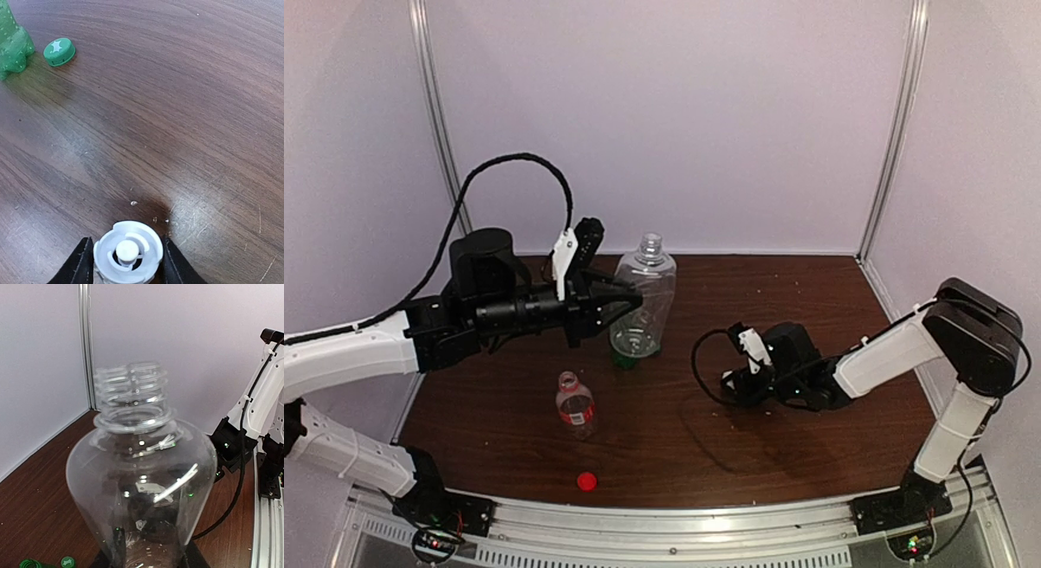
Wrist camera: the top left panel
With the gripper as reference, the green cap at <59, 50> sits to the left.
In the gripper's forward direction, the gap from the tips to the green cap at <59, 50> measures 12 cm.
